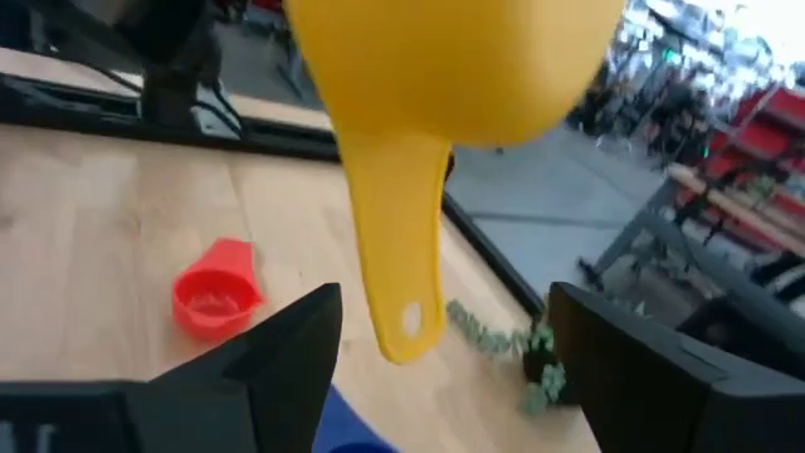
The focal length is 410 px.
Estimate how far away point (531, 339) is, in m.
0.37
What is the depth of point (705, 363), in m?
0.06
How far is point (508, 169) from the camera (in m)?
3.67
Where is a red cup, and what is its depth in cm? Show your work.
Pixel: (216, 291)
Edge pixels: (184, 327), (251, 265)
Size in the image = √((251 - 184)² + (327 - 265)²) = 91 px
True size ≈ 7.1 cm
Depth = focal length × true size / size in the image = 410 × 7.1 / 91 = 32.0 cm
